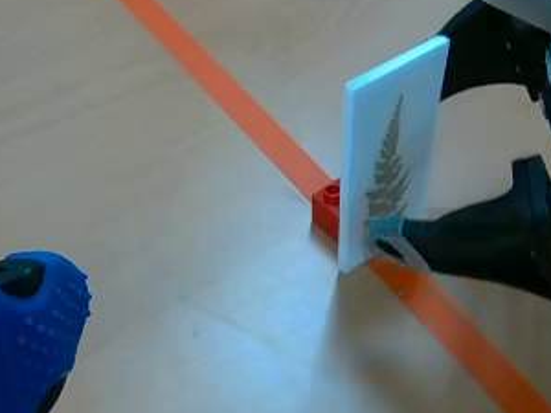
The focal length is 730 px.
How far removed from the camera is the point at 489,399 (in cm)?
31.3

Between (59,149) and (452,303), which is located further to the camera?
(59,149)

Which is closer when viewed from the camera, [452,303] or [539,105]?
[452,303]

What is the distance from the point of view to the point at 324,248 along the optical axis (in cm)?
36.2

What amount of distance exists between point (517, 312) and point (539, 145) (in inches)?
4.48

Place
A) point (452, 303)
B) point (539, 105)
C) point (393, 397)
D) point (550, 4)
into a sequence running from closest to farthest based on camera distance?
point (550, 4) < point (393, 397) < point (452, 303) < point (539, 105)

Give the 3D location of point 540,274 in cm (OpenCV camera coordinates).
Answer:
(9.5, 2.4, 25.2)

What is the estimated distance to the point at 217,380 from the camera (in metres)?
0.320

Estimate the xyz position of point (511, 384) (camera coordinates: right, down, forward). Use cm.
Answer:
(10.7, 8.1, 31.7)

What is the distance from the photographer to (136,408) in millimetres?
312

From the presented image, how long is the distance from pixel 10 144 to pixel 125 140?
6.2 centimetres

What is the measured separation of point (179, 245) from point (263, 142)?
0.081 m

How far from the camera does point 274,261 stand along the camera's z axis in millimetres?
358

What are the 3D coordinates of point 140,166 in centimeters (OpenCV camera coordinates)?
(-7.2, -2.1, 39.6)

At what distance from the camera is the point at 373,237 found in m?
0.320

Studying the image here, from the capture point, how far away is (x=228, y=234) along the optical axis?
0.368 metres

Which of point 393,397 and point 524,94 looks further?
point 524,94

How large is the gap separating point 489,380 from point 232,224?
0.483 ft

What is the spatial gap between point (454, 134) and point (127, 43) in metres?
0.206

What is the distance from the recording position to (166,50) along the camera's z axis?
45.2 centimetres

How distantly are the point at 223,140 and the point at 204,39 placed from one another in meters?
0.085

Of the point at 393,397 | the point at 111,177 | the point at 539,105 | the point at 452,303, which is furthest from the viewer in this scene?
the point at 539,105

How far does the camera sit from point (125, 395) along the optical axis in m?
0.316
